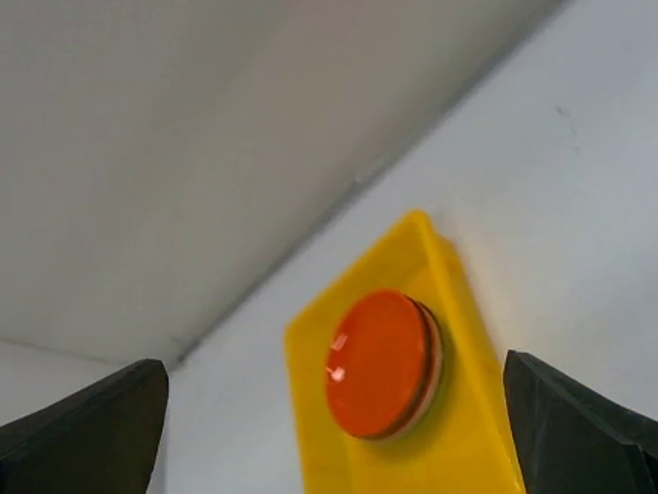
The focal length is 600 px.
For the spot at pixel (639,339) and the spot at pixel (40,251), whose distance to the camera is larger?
the spot at pixel (40,251)
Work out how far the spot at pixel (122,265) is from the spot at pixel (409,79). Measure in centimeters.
50.6 centimetres
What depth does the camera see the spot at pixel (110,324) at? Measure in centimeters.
103.1 centimetres
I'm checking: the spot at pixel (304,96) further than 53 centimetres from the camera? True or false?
true
